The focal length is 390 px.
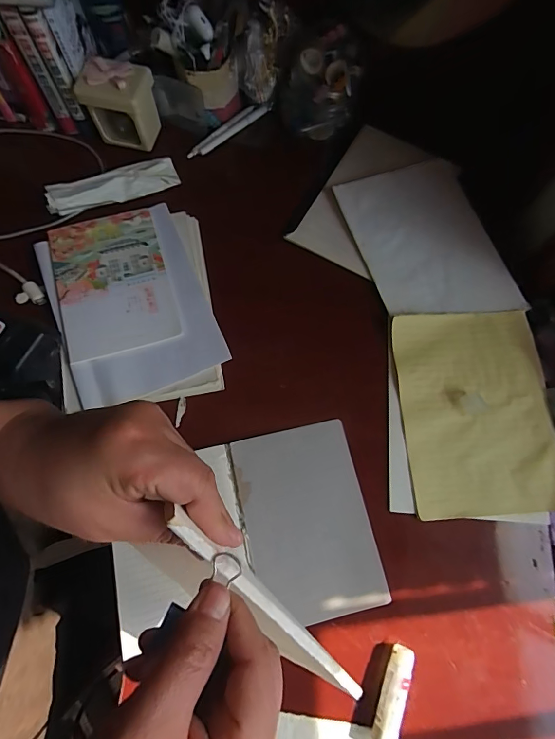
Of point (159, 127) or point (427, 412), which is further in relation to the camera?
point (159, 127)

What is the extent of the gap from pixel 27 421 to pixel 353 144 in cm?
61.0

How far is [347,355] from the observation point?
50.0 centimetres

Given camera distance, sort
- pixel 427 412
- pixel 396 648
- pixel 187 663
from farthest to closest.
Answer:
pixel 427 412 → pixel 396 648 → pixel 187 663

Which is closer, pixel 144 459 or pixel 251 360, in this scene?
pixel 144 459

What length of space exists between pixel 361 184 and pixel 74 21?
17.37 inches

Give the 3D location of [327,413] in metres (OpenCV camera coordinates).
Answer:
(0.063, 0.056, 0.485)

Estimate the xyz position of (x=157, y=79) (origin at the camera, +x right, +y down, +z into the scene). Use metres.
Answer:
(-0.175, -0.422, 0.563)

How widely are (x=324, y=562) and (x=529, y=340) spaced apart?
1.281ft

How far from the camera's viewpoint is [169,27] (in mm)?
510

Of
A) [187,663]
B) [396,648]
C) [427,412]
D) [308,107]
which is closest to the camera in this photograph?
[187,663]

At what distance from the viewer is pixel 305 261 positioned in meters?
0.55

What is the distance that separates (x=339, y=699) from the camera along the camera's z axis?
405mm

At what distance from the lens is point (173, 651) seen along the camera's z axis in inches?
6.25

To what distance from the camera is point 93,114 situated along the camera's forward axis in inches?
22.27

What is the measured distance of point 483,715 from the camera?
39.8cm

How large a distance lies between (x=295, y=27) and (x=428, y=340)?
49.3 cm

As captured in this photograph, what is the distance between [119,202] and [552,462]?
2.209 ft

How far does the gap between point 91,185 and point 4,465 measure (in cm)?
49.1

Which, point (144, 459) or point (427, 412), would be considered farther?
point (427, 412)

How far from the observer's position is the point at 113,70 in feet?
1.72

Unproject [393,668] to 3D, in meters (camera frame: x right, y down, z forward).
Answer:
(0.119, 0.306, 0.396)

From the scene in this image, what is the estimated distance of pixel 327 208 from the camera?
57.1 cm
